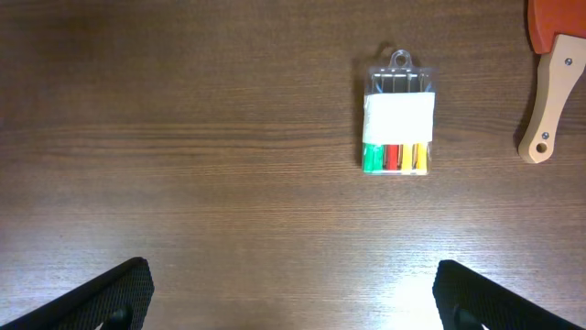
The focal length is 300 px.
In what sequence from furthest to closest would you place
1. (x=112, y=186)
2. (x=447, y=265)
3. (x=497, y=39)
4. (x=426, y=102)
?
1. (x=112, y=186)
2. (x=497, y=39)
3. (x=426, y=102)
4. (x=447, y=265)

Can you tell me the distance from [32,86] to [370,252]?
442 millimetres

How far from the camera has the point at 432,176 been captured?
0.330 metres

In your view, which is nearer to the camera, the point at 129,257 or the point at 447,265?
the point at 447,265

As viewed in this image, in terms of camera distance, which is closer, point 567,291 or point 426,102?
point 426,102

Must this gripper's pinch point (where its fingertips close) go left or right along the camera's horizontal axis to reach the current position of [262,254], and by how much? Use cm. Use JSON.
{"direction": "left", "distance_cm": 3.3}

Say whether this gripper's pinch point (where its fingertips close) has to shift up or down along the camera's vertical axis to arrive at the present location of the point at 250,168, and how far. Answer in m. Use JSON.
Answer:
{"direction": "up", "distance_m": 0.030}

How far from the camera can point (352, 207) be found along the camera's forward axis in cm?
33.8

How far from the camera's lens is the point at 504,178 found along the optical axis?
32.6 cm

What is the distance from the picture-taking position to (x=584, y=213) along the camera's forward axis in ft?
1.063

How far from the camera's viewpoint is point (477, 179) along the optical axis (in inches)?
12.90

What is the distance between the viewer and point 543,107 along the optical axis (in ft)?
0.998

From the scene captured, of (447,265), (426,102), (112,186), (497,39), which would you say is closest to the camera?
(447,265)

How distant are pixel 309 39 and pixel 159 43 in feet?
0.561

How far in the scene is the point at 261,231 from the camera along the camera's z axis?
346 millimetres

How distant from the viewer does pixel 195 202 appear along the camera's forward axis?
0.348 metres

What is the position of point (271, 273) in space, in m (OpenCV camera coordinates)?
(-0.022, 0.129, 0.349)

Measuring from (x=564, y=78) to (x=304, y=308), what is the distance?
371 mm

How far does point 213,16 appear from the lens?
332 millimetres

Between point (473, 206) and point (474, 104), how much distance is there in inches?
4.47

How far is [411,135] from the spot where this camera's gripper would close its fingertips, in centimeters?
24.6

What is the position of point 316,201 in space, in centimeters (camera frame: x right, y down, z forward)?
(3.0, 4.2, 34.0)

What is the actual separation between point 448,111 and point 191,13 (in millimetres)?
305

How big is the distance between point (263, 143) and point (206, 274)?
0.171 meters

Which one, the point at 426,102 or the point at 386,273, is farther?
the point at 386,273

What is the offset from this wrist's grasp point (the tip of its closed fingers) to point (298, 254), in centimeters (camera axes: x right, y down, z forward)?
(0.9, 7.0, 25.1)

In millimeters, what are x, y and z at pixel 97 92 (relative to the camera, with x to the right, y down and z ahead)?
(-226, -84, 345)
